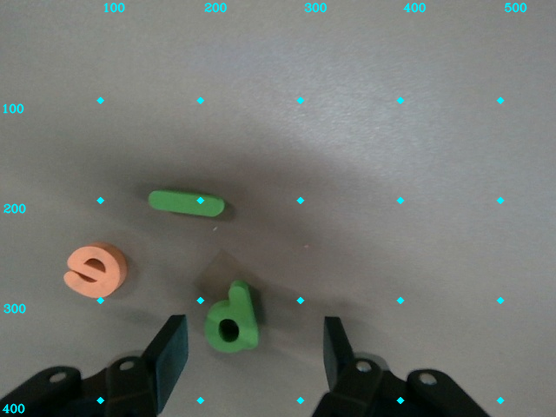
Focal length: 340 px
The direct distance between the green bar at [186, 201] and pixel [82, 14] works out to 0.092 m.
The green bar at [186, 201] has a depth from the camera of 0.150 m.
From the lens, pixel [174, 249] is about 0.162 m away.
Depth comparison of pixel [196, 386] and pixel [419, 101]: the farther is pixel [196, 386].
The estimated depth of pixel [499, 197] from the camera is 0.154 m.
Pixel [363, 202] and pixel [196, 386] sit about 0.127 m from each other.
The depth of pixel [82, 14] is 0.144 m.
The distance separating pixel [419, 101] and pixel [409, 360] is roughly 0.126 m.
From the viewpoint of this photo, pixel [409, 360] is 0.169 m away.
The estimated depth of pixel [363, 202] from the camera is 0.156 m.
